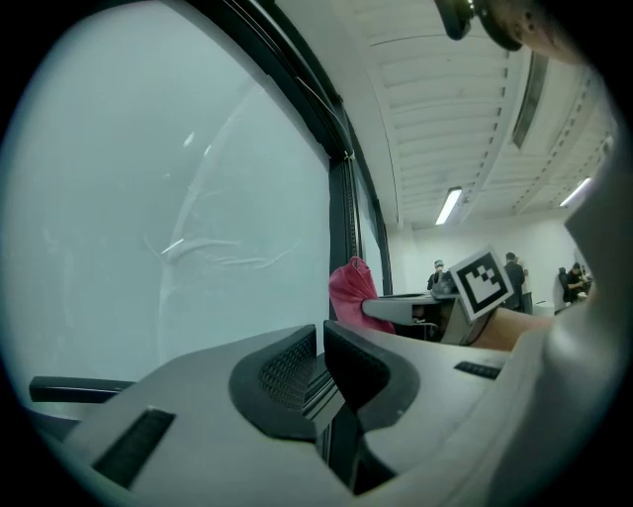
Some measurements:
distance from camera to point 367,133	47.6in
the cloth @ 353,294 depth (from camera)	8.4in
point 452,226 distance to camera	105.6in
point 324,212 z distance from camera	19.3in
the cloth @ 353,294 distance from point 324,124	22.2in
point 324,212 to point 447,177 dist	101.8in
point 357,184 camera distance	23.5in
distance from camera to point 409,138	53.2in
